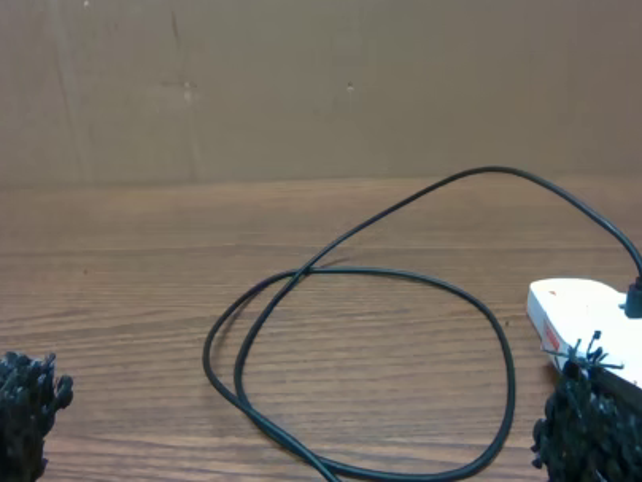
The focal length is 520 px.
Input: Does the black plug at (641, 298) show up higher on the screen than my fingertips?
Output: Yes.
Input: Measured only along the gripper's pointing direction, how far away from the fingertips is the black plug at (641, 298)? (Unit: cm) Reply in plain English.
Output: Along the tool axis, the black plug at (641, 298) sits beyond the tool tip by 16.6 cm.
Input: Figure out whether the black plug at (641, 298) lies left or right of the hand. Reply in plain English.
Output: To center on the black plug at (641, 298), the arm must translate right.
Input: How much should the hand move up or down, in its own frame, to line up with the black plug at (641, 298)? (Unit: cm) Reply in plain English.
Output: In the end effector's frame, the vertical correction needed to align with the black plug at (641, 298) is 10.2 cm down.
